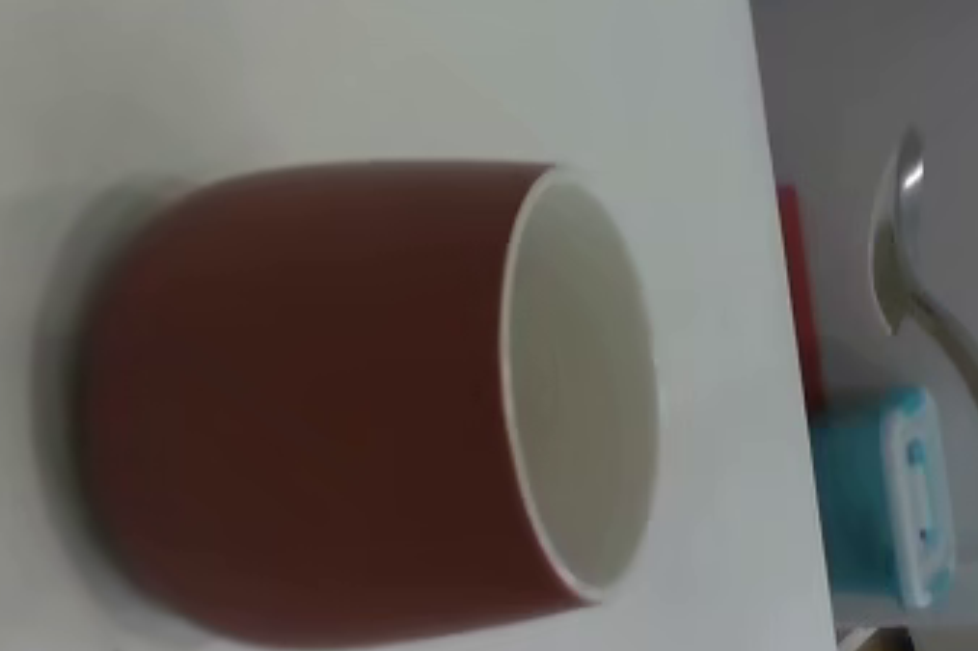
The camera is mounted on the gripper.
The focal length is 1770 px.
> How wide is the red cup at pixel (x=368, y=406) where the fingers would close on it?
roughly 11.7 cm
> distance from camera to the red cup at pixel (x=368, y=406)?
roughly 29.9 cm
